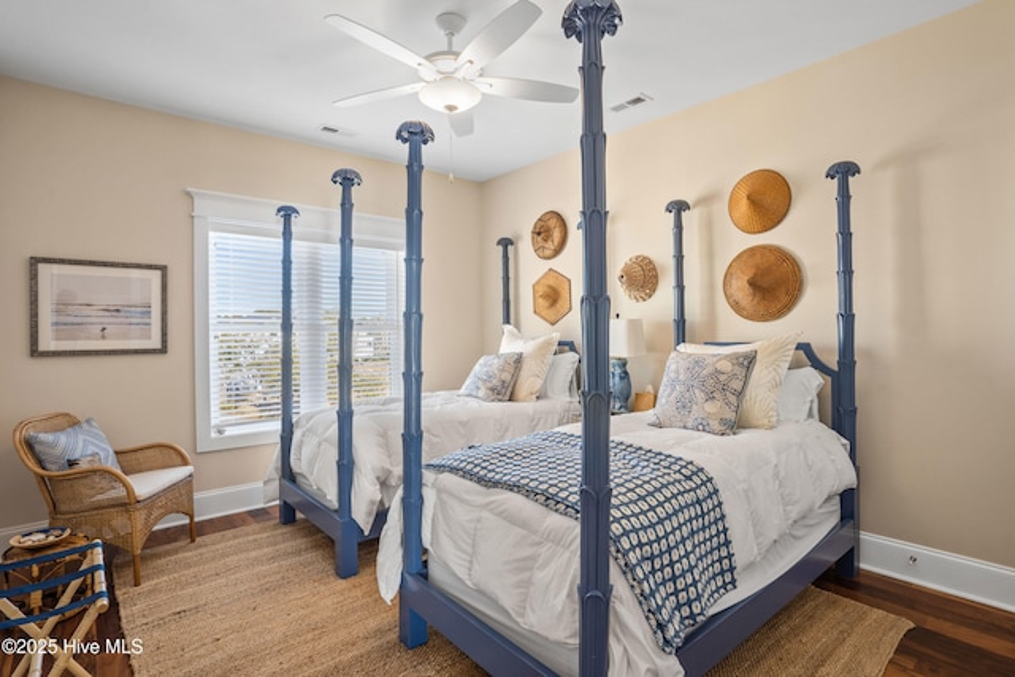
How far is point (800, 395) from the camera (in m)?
2.76
